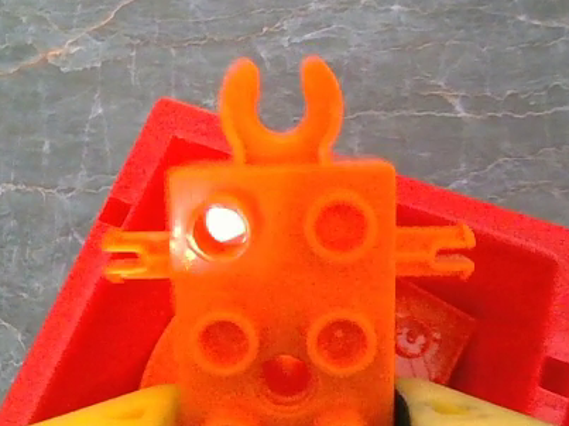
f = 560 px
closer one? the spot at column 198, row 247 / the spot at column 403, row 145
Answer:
Checking the spot at column 198, row 247 against the spot at column 403, row 145, the one with less depth is the spot at column 198, row 247.
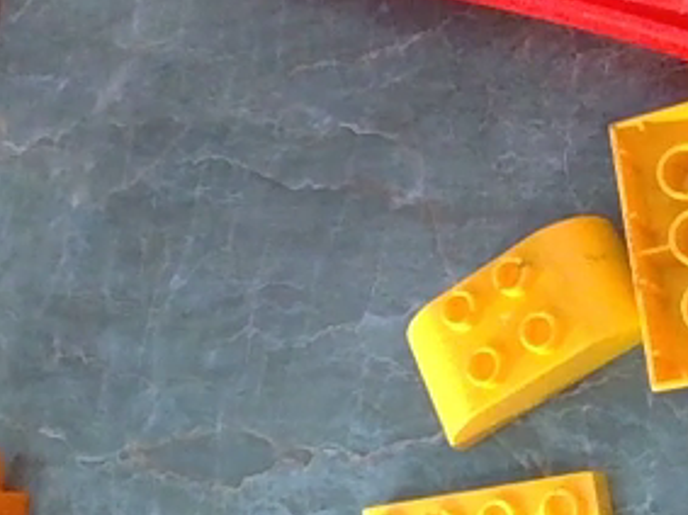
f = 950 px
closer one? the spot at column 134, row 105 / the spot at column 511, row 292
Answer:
Checking the spot at column 134, row 105 against the spot at column 511, row 292, the one with less depth is the spot at column 511, row 292.
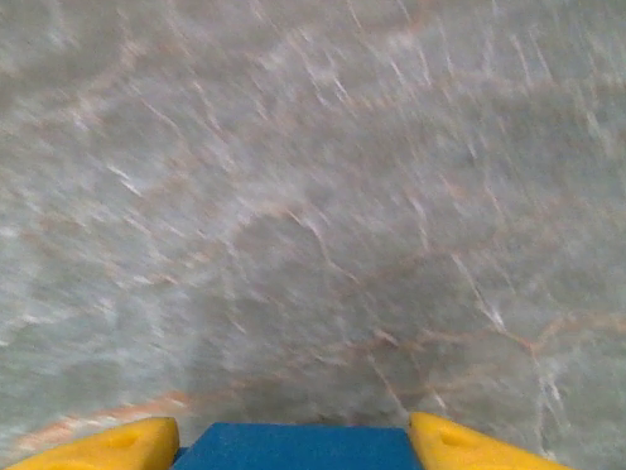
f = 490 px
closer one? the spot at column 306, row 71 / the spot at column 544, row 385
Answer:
Checking the spot at column 306, row 71 against the spot at column 544, row 385, the one with less depth is the spot at column 544, row 385.
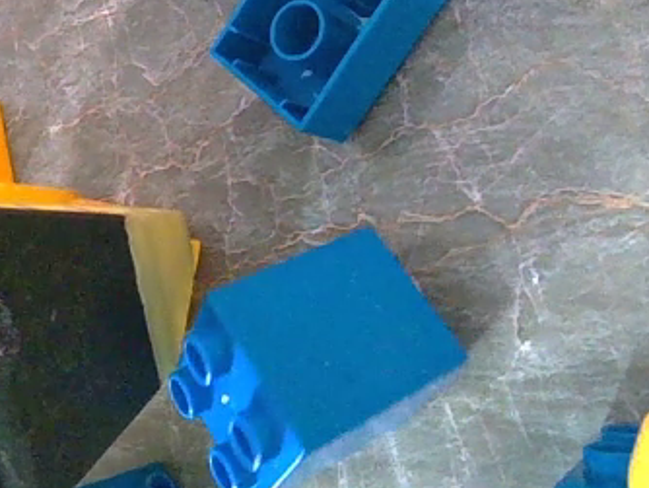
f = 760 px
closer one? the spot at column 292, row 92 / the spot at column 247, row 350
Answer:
Checking the spot at column 292, row 92 against the spot at column 247, row 350, the one with less depth is the spot at column 247, row 350.
